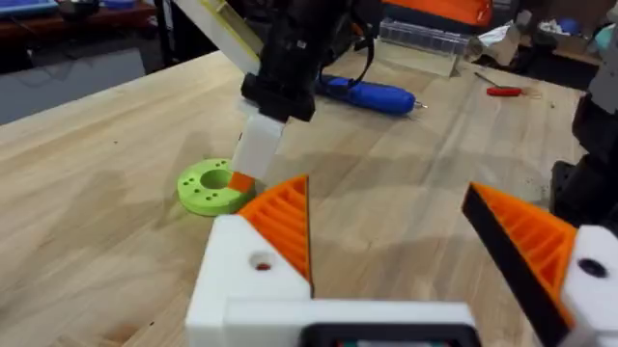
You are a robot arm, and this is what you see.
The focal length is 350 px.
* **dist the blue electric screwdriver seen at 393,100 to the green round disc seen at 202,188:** 36 cm
